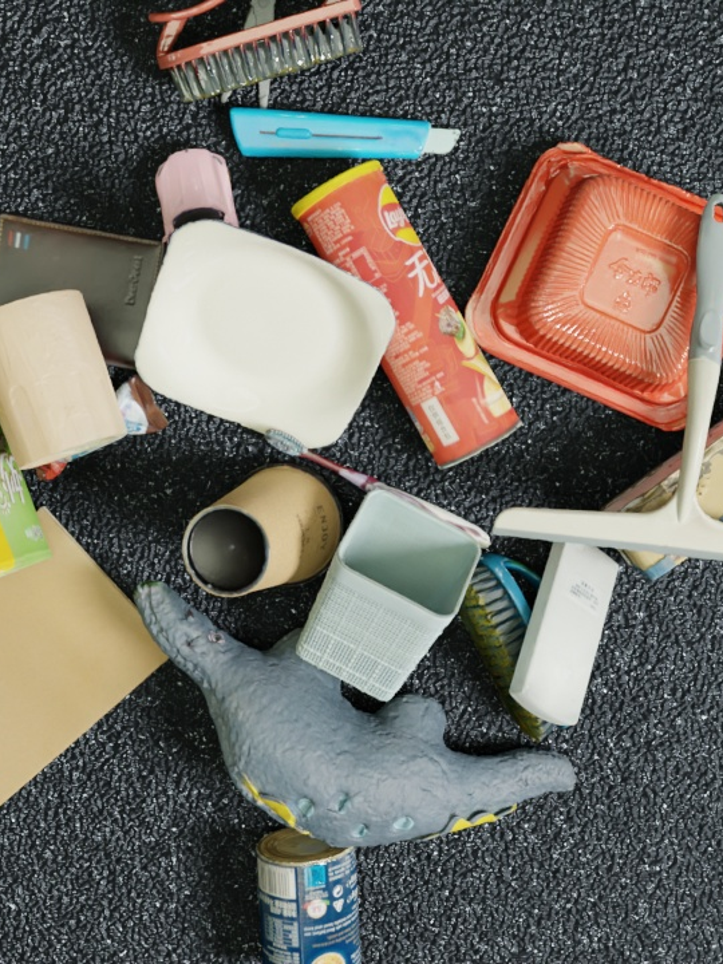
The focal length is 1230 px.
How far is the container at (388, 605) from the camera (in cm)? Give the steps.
Edge pixels: (434, 514), (343, 682)
Real span across the line of sight ≈ 13.4 cm
Span in pixels = sqrt((434 - 343)^2 + (682 - 514)^2) = 191 px
Distance from the camera = focal length * real span / span in pixels = 1230 * 13.4 / 191 = 86.3 cm
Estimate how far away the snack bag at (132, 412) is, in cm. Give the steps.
Edge pixels: (41, 480), (153, 395)
Real span across the line of sight ≈ 10.3 cm
Span in pixels = sqrt((153 - 41)^2 + (480 - 395)^2) = 141 px
Distance from the camera = focal length * real span / span in pixels = 1230 * 10.3 / 141 = 89.9 cm
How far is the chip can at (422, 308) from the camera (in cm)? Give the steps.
Edge pixels: (331, 178), (484, 448)
Real span across the line of sight ≈ 22.1 cm
Span in pixels = sqrt((484 - 331)^2 + (448 - 178)^2) = 310 px
Distance from the camera = focal length * real span / span in pixels = 1230 * 22.1 / 310 = 87.7 cm
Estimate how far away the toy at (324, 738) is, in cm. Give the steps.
Edge pixels: (134, 591), (566, 791)
Real span across the line of sight ≈ 34.7 cm
Span in pixels = sqrt((566 - 134)^2 + (791 - 591)^2) = 476 px
Distance from the camera = focal length * real span / span in pixels = 1230 * 34.7 / 476 = 89.7 cm
